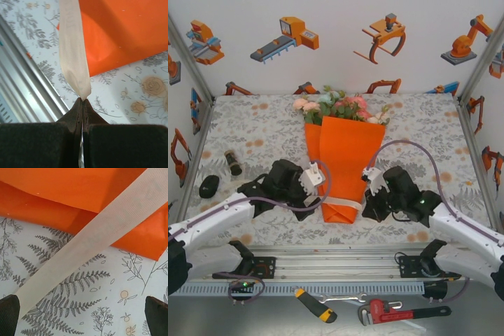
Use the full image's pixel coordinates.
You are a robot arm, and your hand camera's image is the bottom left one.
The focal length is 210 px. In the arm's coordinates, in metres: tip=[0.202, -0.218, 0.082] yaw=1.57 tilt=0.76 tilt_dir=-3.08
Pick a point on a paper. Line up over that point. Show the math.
Paper: pixel (71, 174)
Spot straight below the gripper: (85, 284)
Offset right in the image ~ -0.009 m
Offset up in the image ~ 0.096 m
Image right, in the arm's axes = (cos(yaw), sin(yaw)) = (cos(1.57), sin(1.57)) = (0.001, 1.000)
Image up, in the arm's axes = (-sin(yaw), cos(yaw)) = (-1.000, 0.001)
Move = offset right * image right + offset up * image up = -0.009 * (0.001, 1.000) + 0.096 * (-1.000, 0.001) = (-0.096, -0.009) m
Target = tip + move = (0.202, -0.218) + (-0.096, -0.009) = (0.106, -0.227) m
Length of the move = sqrt((-0.096)**2 + (-0.009)**2) = 0.096 m
Lined up to begin with (within 0.02 m)? 0.096 >= 0.02, so no
